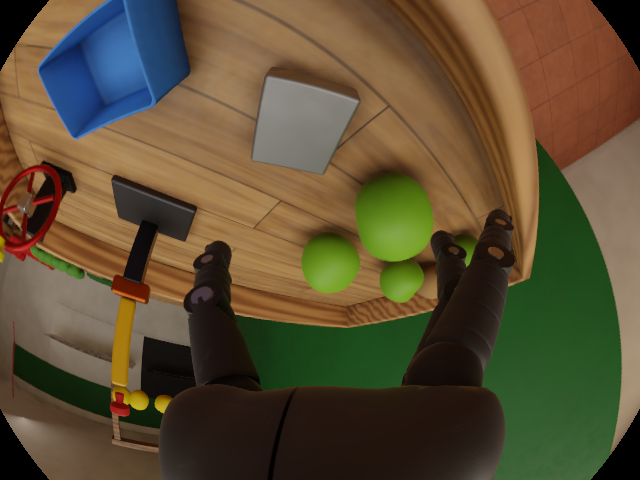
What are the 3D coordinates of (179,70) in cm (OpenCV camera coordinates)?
(-14.2, -17.1, 14.0)

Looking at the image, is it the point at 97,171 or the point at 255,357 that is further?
the point at 255,357

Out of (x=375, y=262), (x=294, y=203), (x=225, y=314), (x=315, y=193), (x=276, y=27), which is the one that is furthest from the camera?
(x=375, y=262)

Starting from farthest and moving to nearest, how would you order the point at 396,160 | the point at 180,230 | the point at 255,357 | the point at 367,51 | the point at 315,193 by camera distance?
the point at 255,357 > the point at 180,230 > the point at 315,193 > the point at 396,160 > the point at 367,51

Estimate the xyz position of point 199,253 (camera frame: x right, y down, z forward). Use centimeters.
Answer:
(-35.5, 4.0, 57.5)

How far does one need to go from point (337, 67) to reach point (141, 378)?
4401 mm

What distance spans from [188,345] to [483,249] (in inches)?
169.62

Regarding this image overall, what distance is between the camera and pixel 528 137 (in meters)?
0.107

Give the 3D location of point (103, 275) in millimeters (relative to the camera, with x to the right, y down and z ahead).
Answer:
(-741, 121, 475)

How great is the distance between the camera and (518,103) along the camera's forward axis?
86 millimetres

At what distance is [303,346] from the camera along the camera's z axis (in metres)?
1.841

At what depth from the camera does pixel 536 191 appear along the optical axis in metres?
0.160

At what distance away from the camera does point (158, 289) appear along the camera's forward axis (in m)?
0.605

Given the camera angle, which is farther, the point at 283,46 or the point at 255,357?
the point at 255,357

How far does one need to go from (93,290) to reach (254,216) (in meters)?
4.269

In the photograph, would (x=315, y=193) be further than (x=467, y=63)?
Yes

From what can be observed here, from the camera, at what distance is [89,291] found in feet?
7.049

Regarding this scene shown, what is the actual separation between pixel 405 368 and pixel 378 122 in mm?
1290

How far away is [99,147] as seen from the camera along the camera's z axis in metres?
0.213

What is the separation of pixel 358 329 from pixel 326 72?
1.520m

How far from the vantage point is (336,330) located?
1601mm

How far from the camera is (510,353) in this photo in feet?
2.103

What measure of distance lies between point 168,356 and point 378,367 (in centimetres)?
356.5
